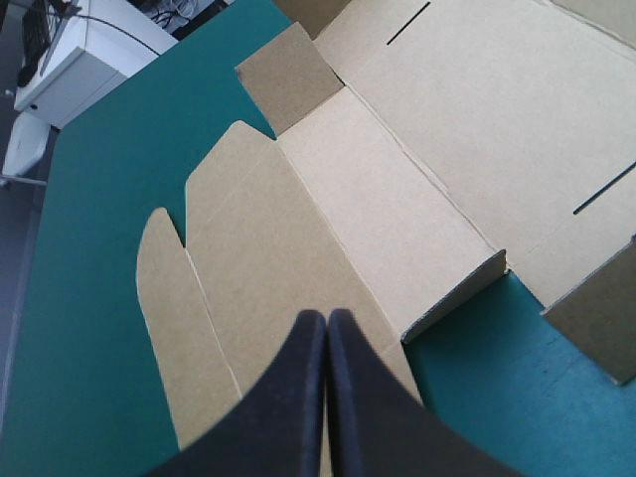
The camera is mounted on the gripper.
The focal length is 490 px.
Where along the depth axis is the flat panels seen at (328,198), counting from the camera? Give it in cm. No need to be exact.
49
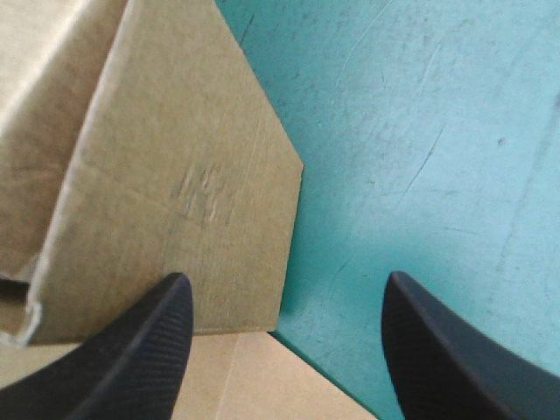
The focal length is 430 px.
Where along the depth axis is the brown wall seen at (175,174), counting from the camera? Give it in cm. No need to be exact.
12
